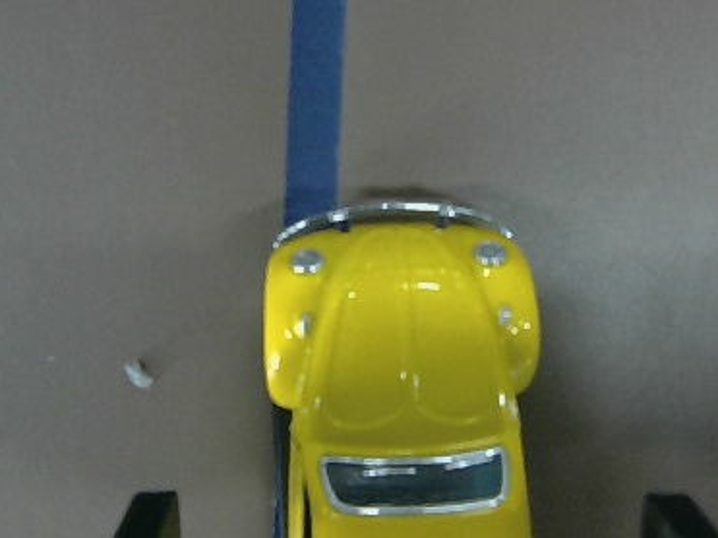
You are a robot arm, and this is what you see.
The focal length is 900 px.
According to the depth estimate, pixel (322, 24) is 6.5 inches from the camera.
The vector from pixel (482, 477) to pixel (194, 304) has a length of 2.5 inches.
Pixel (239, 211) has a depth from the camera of 6.7 inches.
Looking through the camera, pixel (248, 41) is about 6.5 inches away.
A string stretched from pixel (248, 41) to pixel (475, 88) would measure 1.7 inches.
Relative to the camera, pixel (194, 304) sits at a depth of 6.8 inches.
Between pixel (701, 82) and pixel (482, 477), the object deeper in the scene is pixel (701, 82).
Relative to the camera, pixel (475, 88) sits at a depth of 6.6 inches.
